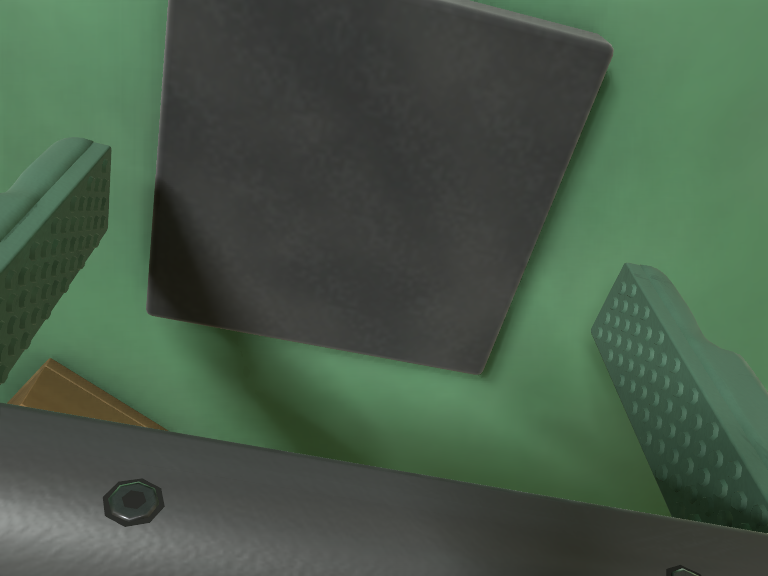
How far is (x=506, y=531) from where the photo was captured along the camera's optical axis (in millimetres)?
65

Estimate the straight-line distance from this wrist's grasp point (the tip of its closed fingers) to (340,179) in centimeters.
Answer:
1.9

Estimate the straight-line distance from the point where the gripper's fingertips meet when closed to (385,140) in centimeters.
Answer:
2.4

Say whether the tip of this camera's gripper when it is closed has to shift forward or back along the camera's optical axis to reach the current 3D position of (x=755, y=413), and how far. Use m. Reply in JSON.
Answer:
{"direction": "back", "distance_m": 0.037}

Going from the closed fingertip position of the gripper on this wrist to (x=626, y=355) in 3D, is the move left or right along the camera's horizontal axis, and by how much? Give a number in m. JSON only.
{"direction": "right", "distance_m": 0.054}

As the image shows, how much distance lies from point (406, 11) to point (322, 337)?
0.277 feet

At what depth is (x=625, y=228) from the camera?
0.18 metres

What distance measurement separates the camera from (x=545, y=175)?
160 millimetres

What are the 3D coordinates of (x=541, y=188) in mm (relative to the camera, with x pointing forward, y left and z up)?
(162, -37, 23)

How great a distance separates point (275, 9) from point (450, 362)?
99 millimetres

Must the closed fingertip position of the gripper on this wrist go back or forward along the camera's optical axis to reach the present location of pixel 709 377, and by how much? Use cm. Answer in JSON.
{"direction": "back", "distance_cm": 3.0}

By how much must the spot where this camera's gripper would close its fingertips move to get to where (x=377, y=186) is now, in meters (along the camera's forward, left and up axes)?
(0.009, -0.001, 0.014)

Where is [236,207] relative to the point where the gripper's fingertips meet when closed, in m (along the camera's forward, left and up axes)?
(0.011, 0.032, 0.010)

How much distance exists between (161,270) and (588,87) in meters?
0.11

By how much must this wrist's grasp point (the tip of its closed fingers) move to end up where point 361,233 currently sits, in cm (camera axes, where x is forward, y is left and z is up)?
(1.5, 0.3, 0.4)

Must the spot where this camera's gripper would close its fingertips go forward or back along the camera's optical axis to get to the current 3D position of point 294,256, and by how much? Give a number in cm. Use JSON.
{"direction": "forward", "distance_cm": 1.8}

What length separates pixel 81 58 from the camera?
0.512 ft

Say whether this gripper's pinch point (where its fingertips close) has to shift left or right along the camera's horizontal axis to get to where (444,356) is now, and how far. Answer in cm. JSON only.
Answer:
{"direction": "right", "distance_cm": 1.9}

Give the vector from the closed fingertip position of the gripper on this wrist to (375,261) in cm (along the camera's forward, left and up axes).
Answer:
(2.0, -0.1, -0.3)

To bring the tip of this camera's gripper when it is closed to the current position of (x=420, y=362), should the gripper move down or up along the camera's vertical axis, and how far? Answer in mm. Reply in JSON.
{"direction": "down", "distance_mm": 30}
